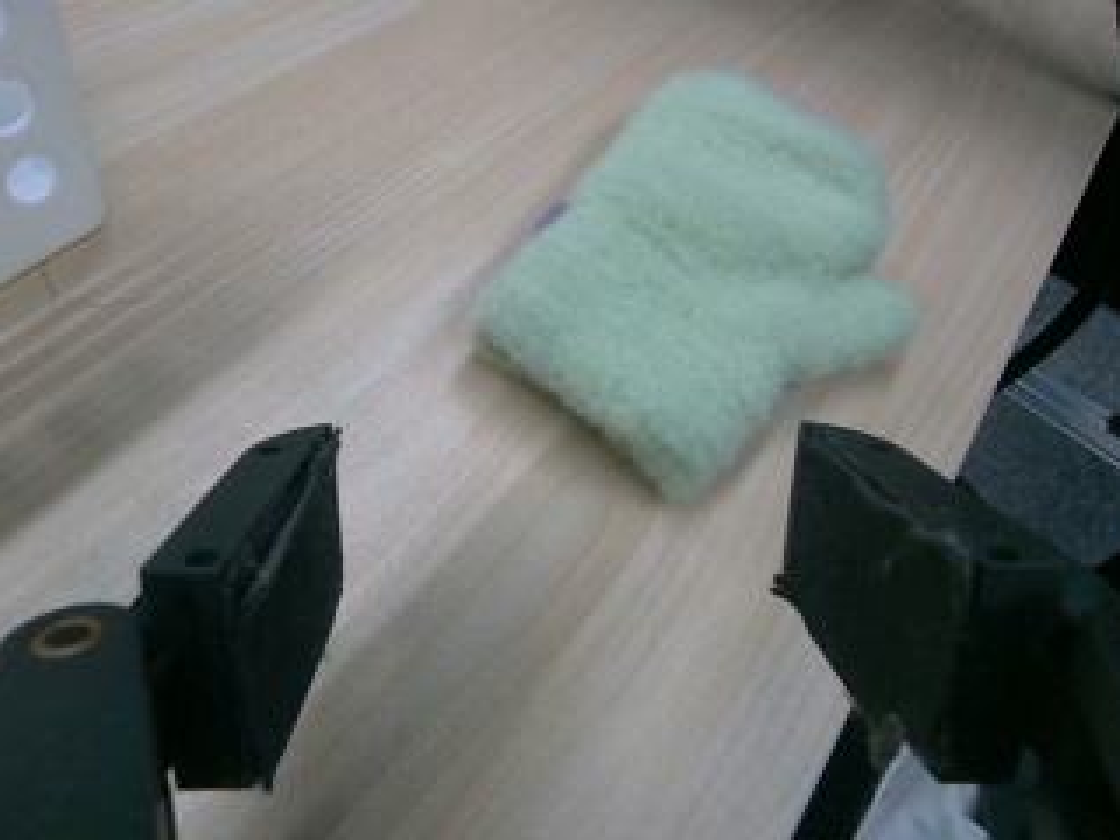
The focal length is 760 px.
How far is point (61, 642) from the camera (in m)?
0.065
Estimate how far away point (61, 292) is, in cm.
14.8
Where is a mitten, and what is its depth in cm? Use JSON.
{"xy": [701, 288], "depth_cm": 16.8}
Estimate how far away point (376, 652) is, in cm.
12.7
